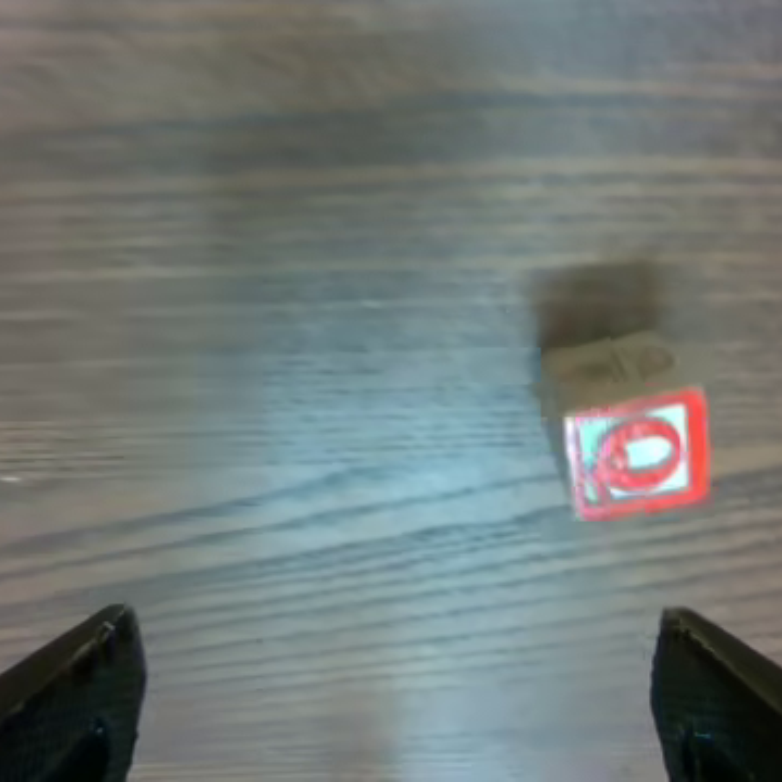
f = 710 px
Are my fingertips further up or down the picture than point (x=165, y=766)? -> Up
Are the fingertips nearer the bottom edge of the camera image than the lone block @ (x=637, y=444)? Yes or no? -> Yes
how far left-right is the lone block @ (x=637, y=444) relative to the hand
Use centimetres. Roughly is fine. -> 5 cm to the right
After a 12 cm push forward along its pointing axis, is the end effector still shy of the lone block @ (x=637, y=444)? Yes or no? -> No
